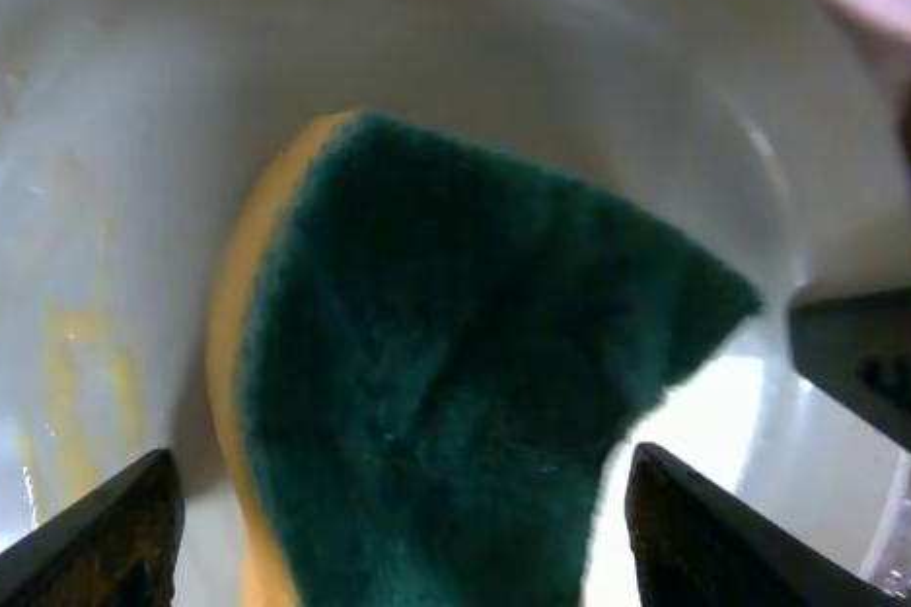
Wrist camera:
| lateral gap from the gripper to the sponge (cm) | right by 0.8 |
| Hand cam up/down from the gripper axis for the sponge | up |
